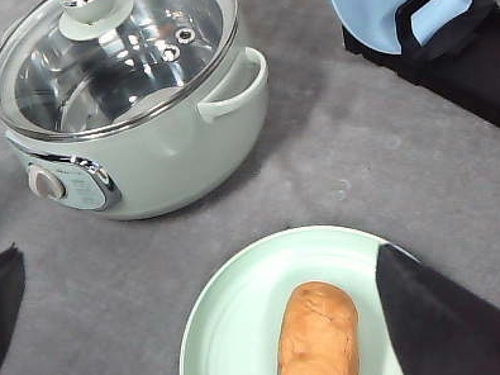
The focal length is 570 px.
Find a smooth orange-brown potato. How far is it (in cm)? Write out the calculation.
Pixel: (318, 351)
Edges: (279, 350), (357, 350)
Size in pixels = 357 - 279 = 78 px
Physical size ≈ 5.1 cm
Distance from the camera = focal length * physical size / size in pixels = 570 * 5.1 / 78 = 37.3 cm
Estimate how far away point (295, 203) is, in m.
0.51
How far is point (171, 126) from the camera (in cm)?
45.2
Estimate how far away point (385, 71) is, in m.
0.58
